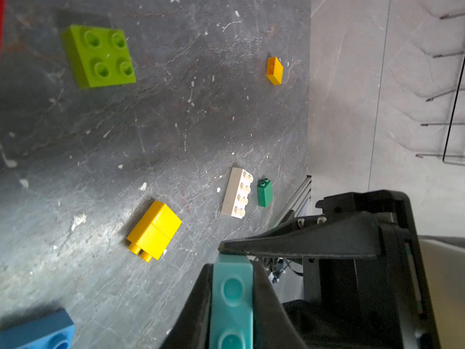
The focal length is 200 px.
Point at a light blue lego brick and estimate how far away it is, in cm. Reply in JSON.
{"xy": [233, 270], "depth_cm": 7.0}
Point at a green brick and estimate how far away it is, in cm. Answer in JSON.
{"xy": [96, 50], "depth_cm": 12.4}
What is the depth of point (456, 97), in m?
0.477
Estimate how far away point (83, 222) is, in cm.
14.3
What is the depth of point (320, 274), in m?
0.128
